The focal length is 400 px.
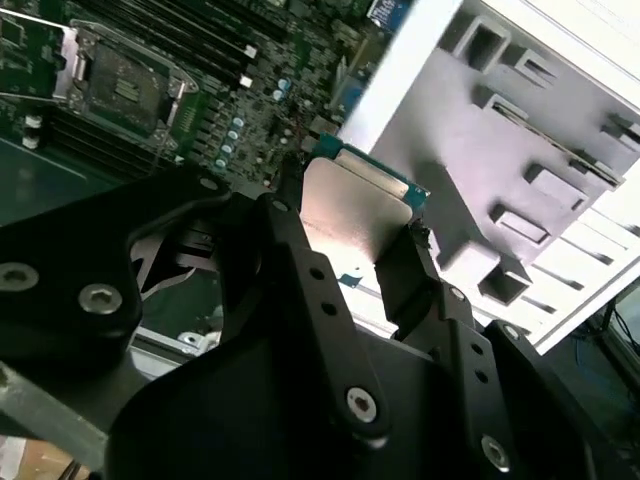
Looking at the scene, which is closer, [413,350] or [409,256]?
[413,350]

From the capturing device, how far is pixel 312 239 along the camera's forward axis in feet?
0.495

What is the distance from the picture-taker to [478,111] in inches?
13.16

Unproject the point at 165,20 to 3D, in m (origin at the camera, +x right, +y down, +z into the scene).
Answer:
(-0.115, -0.164, 0.296)

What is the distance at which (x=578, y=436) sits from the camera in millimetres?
80

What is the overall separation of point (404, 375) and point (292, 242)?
3.9cm

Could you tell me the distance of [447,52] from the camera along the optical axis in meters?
0.309

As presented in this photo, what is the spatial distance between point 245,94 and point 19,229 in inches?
11.01

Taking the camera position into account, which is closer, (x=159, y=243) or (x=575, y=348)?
(x=159, y=243)

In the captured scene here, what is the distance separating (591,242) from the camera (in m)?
0.403

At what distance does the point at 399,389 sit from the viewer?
0.077 metres

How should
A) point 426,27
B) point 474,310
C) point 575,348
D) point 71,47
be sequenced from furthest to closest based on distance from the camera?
point 575,348
point 474,310
point 71,47
point 426,27

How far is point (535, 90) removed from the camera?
1.058ft

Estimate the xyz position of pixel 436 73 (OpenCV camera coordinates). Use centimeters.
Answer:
(9.6, -13.4, 32.0)

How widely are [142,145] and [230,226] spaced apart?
290mm

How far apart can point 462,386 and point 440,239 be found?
0.681 feet

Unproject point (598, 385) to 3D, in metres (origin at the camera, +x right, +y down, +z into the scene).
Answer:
(1.238, 0.651, 1.732)

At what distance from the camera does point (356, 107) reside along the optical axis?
17.8 centimetres

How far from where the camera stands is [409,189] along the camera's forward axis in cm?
14.1

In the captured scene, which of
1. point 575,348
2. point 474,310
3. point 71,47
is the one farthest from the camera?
point 575,348

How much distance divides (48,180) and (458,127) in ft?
1.194

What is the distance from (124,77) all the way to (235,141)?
0.100m

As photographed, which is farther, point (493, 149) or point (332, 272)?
point (493, 149)
